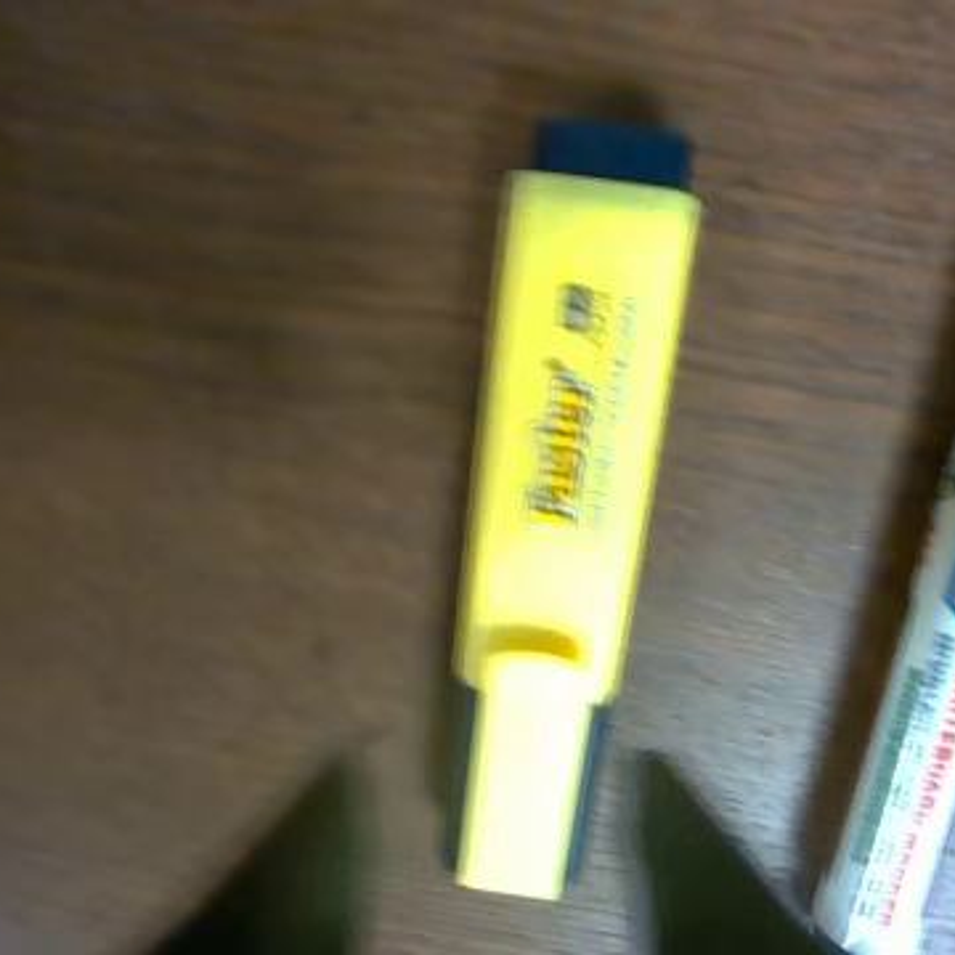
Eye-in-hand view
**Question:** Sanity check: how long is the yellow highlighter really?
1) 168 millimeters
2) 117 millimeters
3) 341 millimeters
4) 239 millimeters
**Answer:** 2)

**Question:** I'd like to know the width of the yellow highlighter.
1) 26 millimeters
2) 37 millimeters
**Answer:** 1)

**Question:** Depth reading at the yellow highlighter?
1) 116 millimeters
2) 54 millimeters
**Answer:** 1)

